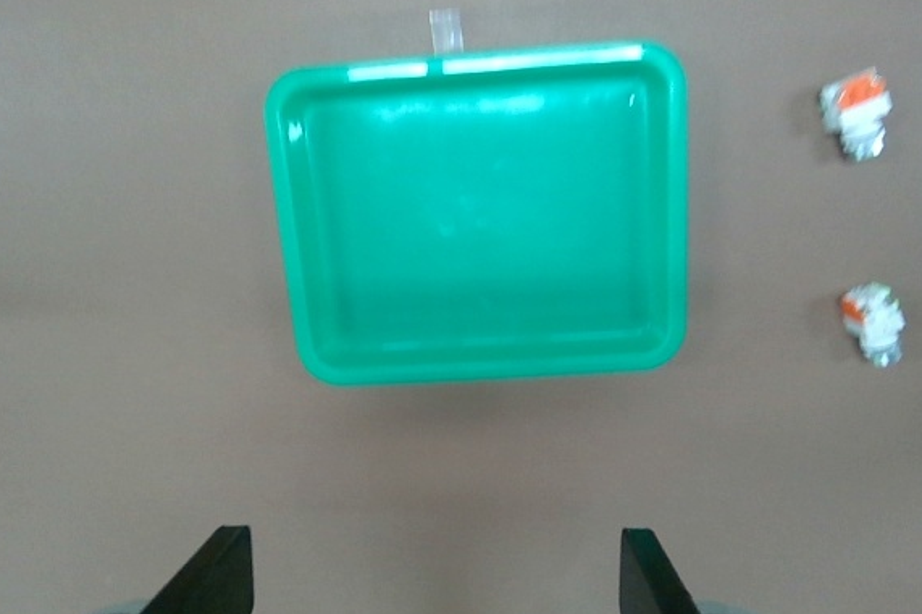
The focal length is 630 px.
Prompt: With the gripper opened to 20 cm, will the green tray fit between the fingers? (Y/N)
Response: N

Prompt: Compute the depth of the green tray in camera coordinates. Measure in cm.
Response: approximately 54.1 cm

